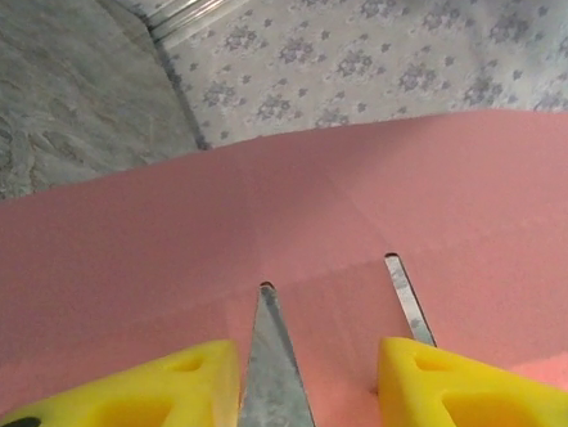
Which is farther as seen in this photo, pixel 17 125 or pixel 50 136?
pixel 50 136

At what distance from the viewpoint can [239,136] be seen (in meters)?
0.73

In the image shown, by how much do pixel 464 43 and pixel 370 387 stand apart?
0.63 meters

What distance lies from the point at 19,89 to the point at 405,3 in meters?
0.50

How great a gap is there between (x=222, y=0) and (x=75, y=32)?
294mm

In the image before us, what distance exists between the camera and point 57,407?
0.227 ft

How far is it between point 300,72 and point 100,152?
354mm

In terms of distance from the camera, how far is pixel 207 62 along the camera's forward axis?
74.4 centimetres

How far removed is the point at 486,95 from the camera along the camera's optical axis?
0.64 meters

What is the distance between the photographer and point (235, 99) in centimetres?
73.3

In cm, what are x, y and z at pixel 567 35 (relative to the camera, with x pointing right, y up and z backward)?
(35.6, 22.3, -60.5)

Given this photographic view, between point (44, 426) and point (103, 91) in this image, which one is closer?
point (44, 426)

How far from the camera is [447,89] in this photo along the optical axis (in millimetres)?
648

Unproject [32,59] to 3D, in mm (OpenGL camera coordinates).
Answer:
(-203, 124, -403)

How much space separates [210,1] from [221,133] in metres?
0.19

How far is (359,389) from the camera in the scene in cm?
10.7

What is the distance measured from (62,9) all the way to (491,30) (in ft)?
1.67

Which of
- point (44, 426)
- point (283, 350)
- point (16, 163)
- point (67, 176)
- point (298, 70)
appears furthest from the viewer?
point (298, 70)

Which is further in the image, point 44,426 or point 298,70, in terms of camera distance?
point 298,70

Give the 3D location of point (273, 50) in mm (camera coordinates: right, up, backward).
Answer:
(-16, 235, -715)

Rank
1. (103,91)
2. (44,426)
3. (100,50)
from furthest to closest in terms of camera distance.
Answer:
1. (100,50)
2. (103,91)
3. (44,426)

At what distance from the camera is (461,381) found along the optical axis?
73mm

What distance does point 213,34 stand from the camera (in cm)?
74.0
